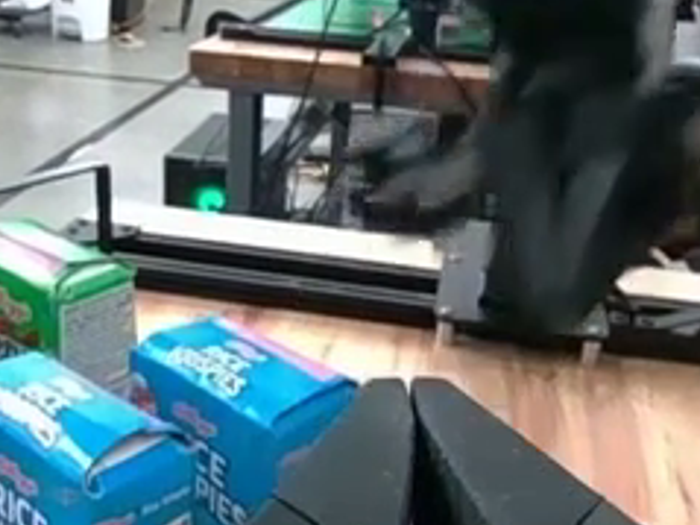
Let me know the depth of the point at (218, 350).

321mm

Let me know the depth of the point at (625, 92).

339mm

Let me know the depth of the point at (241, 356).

317mm

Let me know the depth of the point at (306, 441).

296mm

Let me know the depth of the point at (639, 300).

735mm

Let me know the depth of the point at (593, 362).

688mm

